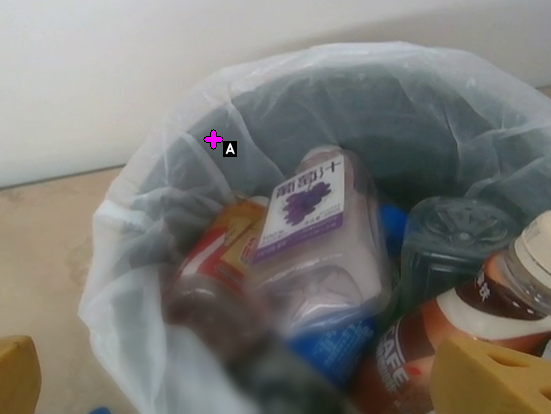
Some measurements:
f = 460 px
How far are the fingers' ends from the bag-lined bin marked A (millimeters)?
228
